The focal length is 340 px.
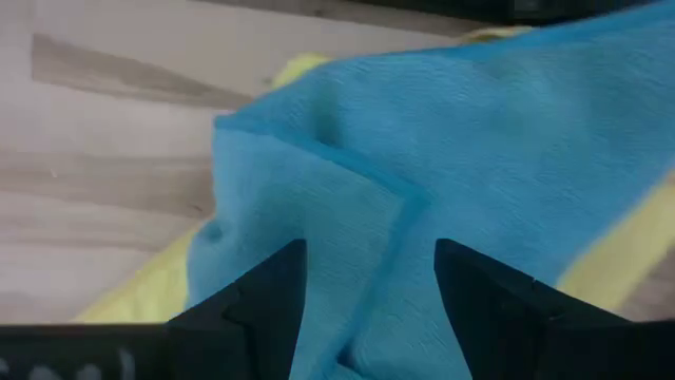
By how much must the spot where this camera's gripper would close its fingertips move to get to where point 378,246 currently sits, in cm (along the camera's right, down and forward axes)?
(0.4, 0.1, 1.4)

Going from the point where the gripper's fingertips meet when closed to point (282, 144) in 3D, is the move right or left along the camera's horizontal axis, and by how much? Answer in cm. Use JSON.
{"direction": "left", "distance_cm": 3.0}

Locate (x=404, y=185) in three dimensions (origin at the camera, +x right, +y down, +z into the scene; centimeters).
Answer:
(2.4, -0.2, 12.4)

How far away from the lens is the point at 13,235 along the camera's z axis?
14.7 cm

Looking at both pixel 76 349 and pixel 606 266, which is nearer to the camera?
pixel 76 349

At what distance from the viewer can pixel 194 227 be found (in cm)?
14.2

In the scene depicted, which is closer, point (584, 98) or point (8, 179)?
point (584, 98)

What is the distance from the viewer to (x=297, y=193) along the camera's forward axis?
0.395ft

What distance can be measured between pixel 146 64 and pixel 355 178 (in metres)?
0.100

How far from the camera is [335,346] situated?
12.8 centimetres

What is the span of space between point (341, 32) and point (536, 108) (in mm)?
79

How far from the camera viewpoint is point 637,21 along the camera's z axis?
0.383 feet

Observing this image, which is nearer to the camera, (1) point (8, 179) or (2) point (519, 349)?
(2) point (519, 349)

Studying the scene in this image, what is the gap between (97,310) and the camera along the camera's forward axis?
0.143m

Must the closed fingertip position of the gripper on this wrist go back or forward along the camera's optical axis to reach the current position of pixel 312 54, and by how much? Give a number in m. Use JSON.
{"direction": "forward", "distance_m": 0.027}

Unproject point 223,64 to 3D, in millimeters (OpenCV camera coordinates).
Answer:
(-47, -52, 138)

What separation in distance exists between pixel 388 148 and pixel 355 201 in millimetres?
23

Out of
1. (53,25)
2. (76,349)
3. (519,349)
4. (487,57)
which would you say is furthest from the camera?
(53,25)

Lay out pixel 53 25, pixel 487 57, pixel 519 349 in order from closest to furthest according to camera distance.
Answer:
pixel 519 349
pixel 487 57
pixel 53 25

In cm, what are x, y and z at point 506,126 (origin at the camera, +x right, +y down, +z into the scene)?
(6.1, -2.4, 12.3)

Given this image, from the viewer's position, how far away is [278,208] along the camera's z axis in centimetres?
12.1

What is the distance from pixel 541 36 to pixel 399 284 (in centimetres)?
10.3

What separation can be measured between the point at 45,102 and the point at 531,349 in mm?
190

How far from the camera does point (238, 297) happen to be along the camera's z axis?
6.5cm

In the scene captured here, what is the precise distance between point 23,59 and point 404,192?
16.5cm

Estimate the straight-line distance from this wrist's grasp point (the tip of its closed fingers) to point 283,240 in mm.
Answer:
33

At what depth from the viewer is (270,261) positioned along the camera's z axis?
8.4 cm
